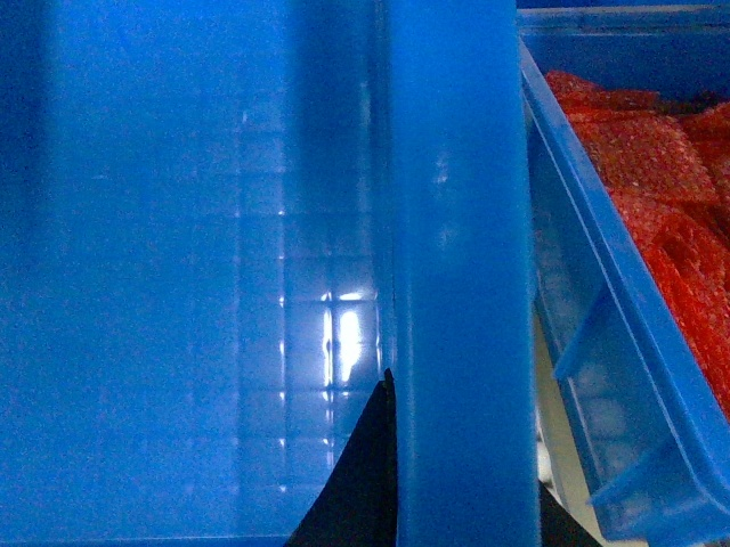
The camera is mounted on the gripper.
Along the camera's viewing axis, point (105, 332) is 0.21 metres out.
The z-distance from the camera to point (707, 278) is 0.39 metres.
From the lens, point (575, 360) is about 0.32 metres away.
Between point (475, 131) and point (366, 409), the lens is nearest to point (475, 131).
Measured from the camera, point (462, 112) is 0.06 metres away.
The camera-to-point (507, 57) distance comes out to 0.06 metres.
